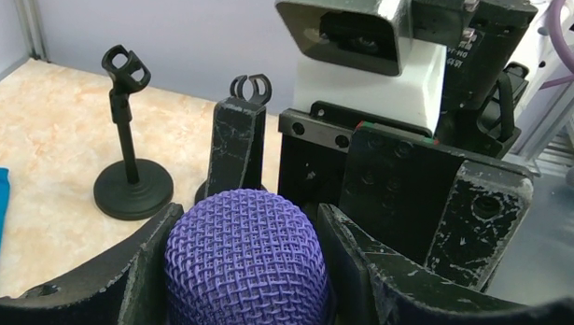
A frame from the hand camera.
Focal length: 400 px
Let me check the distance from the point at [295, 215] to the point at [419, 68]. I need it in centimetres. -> 7.8 cm
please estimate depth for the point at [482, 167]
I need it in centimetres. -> 13.9 cm
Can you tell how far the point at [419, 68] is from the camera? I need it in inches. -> 5.9 in
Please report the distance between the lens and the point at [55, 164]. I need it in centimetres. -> 58.3 cm
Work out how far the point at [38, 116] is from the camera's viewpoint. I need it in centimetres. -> 65.6 cm
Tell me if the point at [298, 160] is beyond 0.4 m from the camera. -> No
